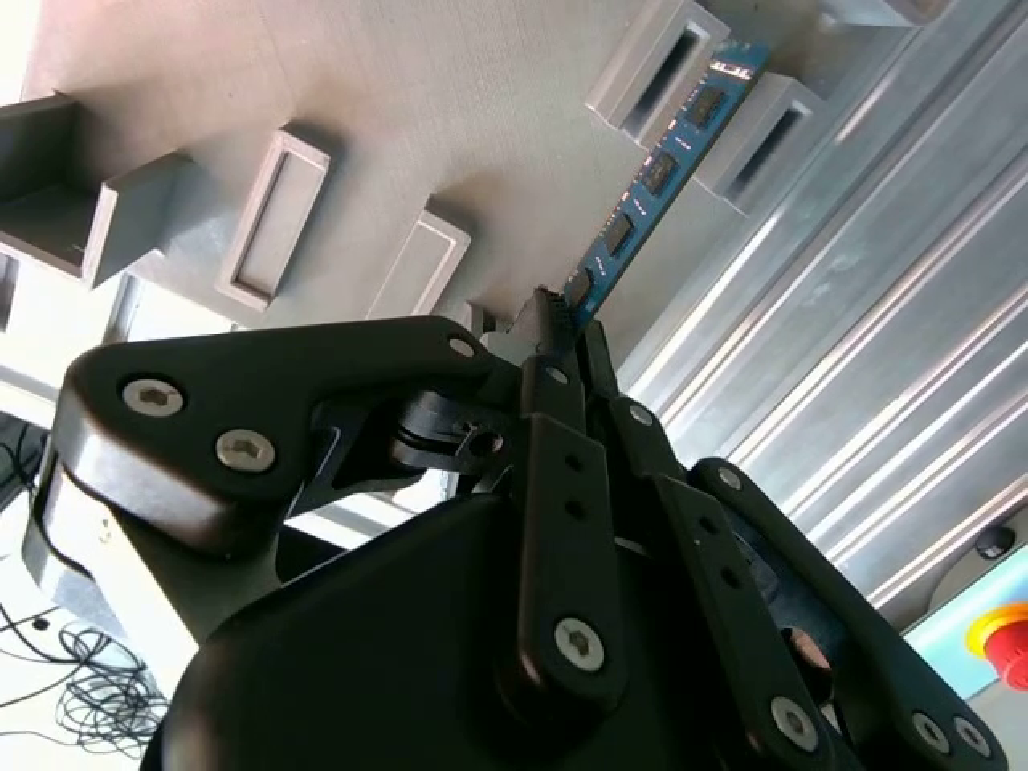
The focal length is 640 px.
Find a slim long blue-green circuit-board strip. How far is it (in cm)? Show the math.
Location: (736, 65)
Edge pixels: (572, 312), (751, 43)
Apparent size = sqrt((751 - 572)^2 + (312 - 43)^2) = 323 px
Physical size: about 7.2 cm
Depth = focal length * physical size / apparent size = 640 * 7.2 / 323 = 14.3 cm
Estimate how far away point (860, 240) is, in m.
0.22
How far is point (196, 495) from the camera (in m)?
0.07
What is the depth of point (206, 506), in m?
0.07
